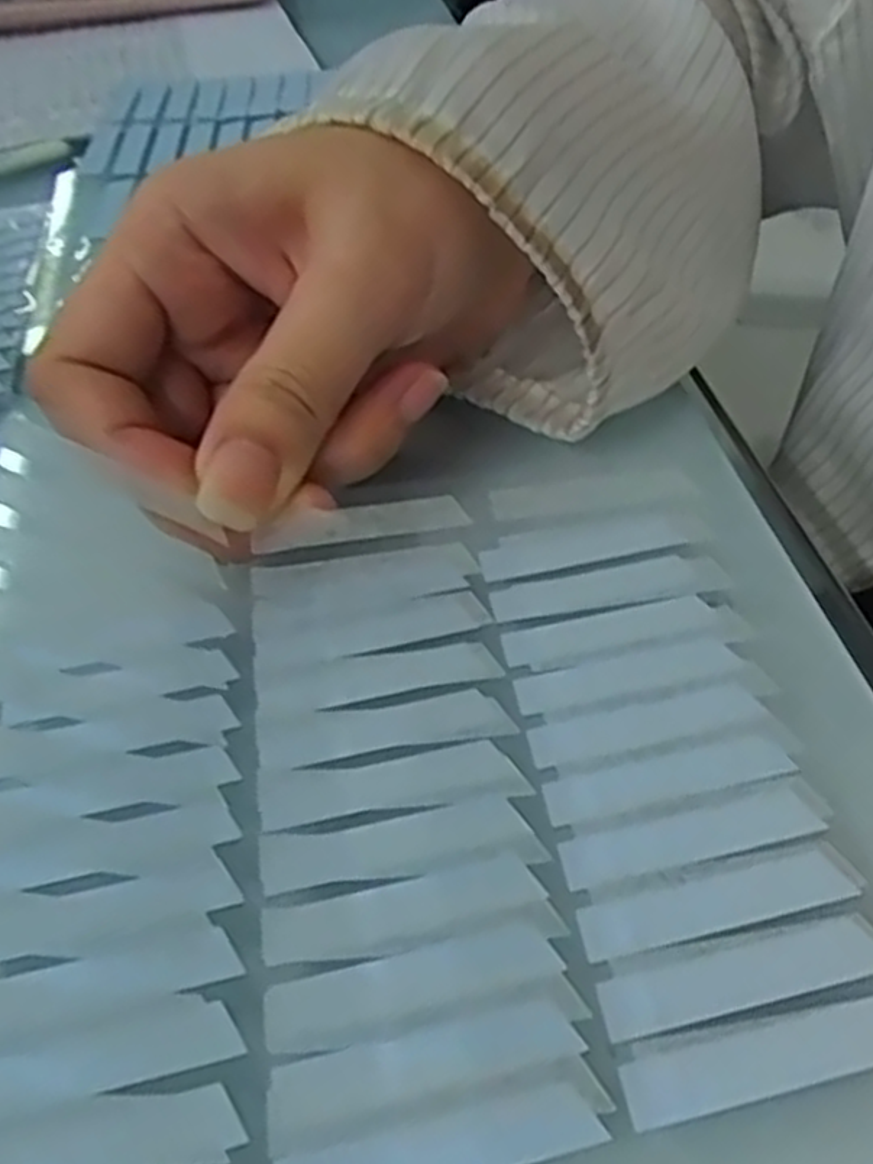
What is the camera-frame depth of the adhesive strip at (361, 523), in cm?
20.4
